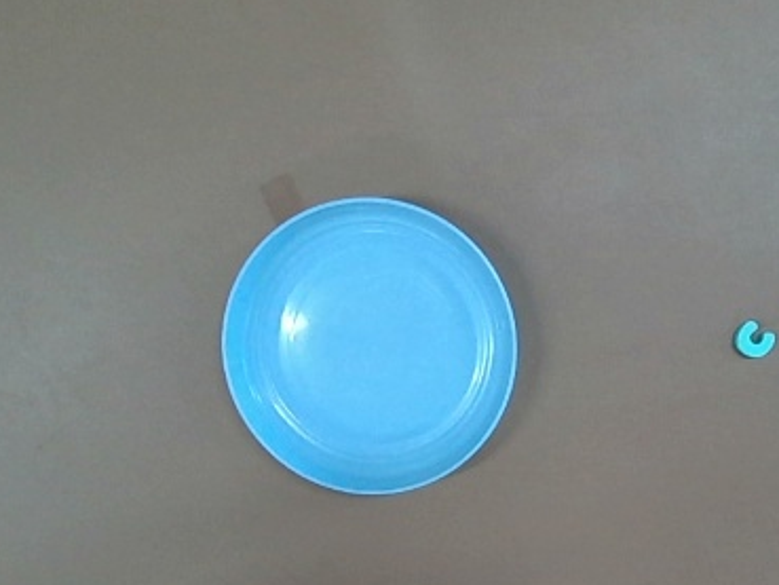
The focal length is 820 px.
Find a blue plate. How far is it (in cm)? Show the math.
Pixel: (370, 341)
Opposite edges: (222, 346), (516, 346)
Apparent size = 516 − 222 = 294 px
Physical size ≈ 19.6 cm
Distance from the camera = focal length × physical size ÷ apparent size = 820 × 19.6 ÷ 294 = 54.7 cm
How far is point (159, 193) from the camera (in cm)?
55.6
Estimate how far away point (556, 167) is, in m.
0.55
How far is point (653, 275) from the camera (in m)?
0.56
